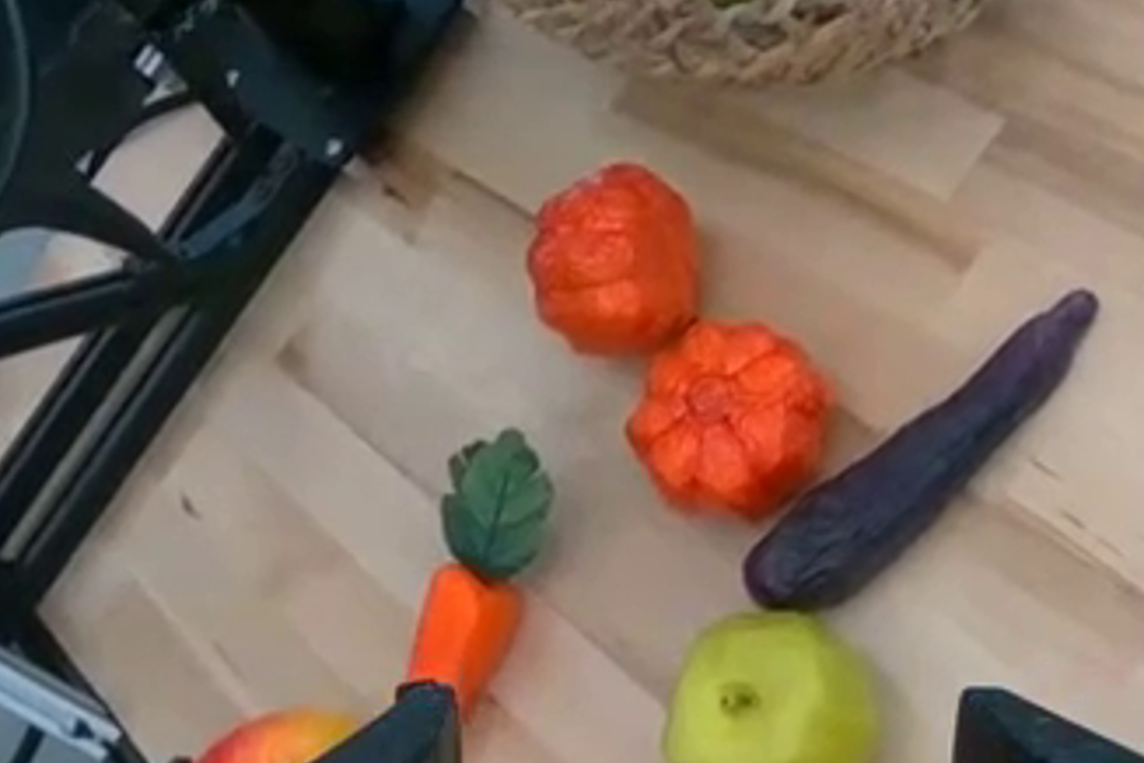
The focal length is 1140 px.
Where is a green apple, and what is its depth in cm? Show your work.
Pixel: (771, 726)
Opposite edges: (669, 719), (876, 719)
Apparent size = 876 − 669 = 207 px
Real size ≈ 7.0 cm
Depth = focal length × real size / apparent size = 1140 × 7.0 / 207 = 38.6 cm
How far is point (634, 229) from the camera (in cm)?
45.0
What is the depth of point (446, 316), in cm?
56.3
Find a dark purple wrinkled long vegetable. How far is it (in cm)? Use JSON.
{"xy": [855, 523], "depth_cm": 41.5}
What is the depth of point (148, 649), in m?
0.595
